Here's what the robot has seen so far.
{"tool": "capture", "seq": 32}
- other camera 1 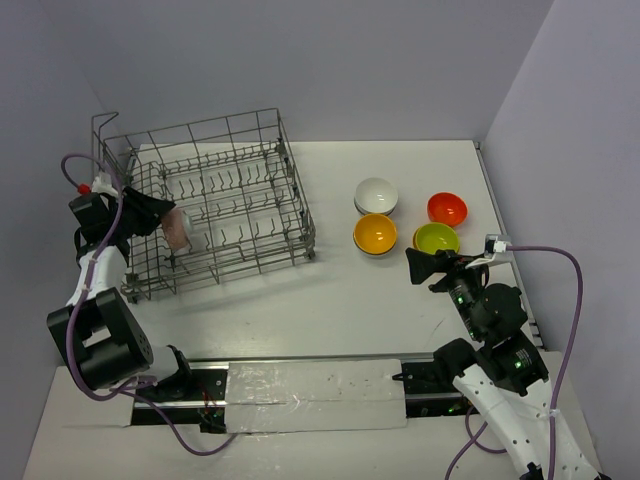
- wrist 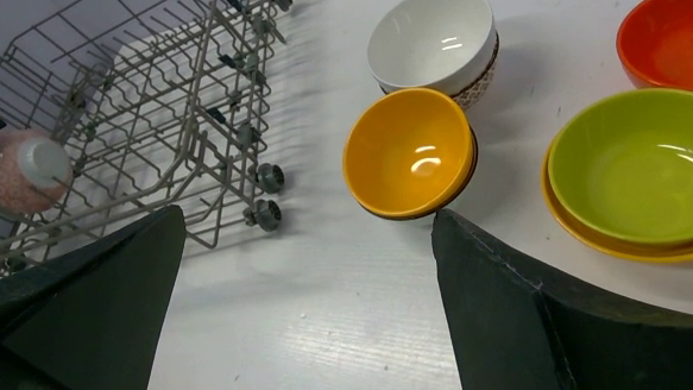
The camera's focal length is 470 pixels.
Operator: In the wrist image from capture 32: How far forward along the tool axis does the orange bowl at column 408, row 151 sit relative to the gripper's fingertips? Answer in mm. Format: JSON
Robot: {"result_mm": 194}
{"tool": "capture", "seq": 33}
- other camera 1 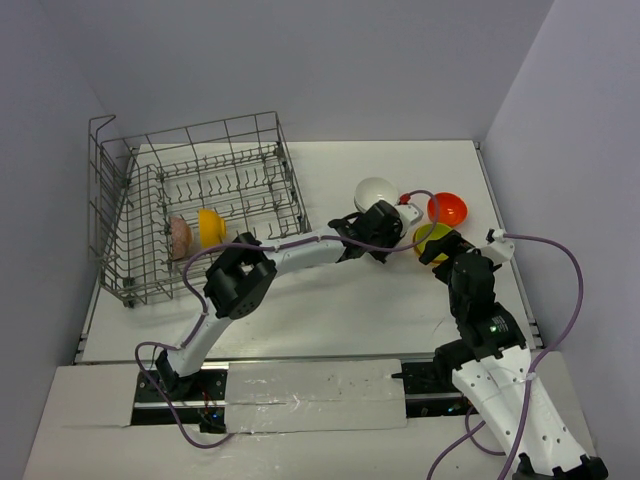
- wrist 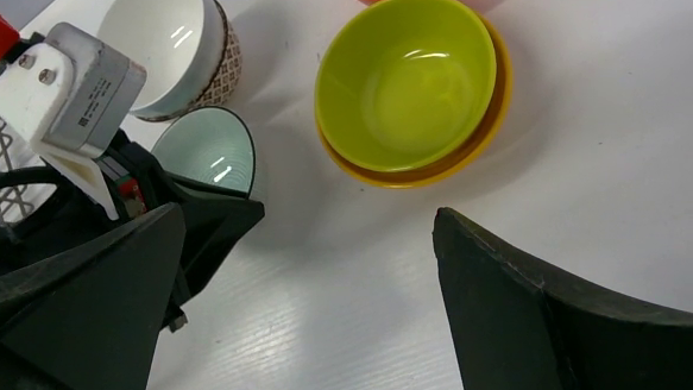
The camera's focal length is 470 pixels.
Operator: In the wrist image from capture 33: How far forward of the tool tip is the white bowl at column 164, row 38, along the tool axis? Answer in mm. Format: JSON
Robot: {"result_mm": 244}
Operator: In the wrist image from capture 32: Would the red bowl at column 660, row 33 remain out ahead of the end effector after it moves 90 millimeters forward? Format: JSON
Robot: {"result": true}
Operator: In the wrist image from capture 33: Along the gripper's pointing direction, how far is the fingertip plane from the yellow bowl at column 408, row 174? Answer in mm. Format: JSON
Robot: {"result_mm": 85}
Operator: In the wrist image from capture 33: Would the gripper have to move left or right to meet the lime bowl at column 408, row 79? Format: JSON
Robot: {"result": "right"}
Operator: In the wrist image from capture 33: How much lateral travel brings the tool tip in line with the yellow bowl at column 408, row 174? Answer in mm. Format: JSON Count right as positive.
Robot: {"right_mm": 54}
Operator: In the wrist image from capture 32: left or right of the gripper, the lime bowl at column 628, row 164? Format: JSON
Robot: {"result": "right"}
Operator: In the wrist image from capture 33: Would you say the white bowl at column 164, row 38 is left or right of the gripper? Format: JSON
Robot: {"result": "left"}
